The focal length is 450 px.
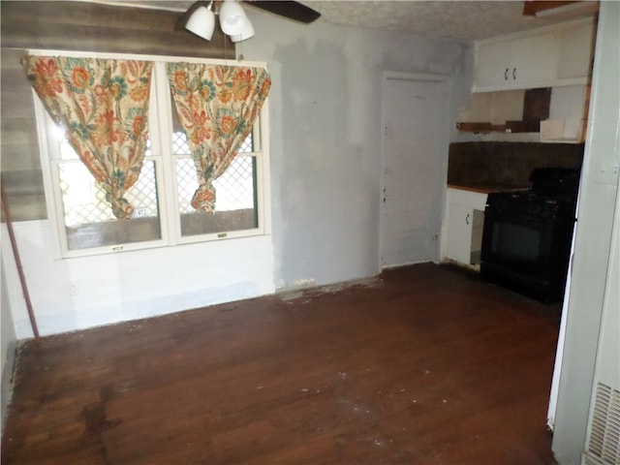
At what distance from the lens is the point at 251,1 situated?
2.57 m

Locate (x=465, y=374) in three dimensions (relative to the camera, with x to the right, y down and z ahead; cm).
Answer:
(99, 91, 289)

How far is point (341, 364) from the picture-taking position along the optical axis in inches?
119

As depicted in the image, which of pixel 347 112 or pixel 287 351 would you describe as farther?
pixel 347 112

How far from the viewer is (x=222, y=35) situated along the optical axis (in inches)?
144

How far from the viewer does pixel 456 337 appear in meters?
3.40

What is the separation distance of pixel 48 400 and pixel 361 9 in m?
3.48

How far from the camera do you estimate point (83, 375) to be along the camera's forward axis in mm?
2930

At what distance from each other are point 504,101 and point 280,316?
344cm

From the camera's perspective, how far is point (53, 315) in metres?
3.46

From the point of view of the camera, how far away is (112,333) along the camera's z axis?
138 inches

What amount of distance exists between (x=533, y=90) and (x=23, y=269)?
4.93 metres

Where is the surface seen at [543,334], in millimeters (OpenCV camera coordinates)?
(1767, 772, 3426)

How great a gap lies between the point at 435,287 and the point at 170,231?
256cm

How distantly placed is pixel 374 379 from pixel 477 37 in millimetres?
3700

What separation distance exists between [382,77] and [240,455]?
356 centimetres

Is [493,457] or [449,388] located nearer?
[493,457]

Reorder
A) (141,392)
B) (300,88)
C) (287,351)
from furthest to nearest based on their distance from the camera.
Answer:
(300,88) > (287,351) > (141,392)

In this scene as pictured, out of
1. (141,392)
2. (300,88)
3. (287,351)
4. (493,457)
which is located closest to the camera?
(493,457)

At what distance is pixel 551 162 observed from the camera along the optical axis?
4.57m

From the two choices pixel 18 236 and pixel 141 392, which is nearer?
pixel 141 392

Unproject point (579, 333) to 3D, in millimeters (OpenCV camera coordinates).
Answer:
(1168, 438, 1964)

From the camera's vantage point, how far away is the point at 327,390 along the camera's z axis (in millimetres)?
2727
